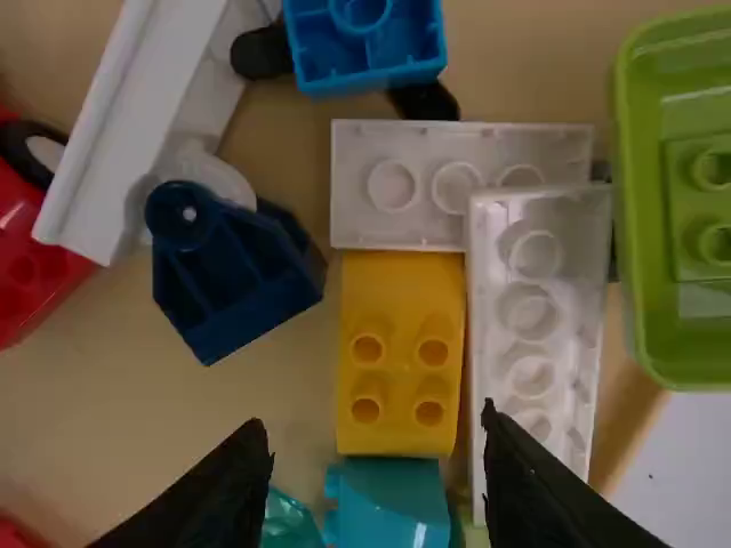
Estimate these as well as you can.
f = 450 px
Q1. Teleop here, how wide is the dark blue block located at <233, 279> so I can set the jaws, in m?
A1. 0.032

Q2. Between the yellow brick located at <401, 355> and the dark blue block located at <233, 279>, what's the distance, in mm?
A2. 46

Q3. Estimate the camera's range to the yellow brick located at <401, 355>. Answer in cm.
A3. 11.4

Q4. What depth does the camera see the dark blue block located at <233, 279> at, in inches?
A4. 3.9

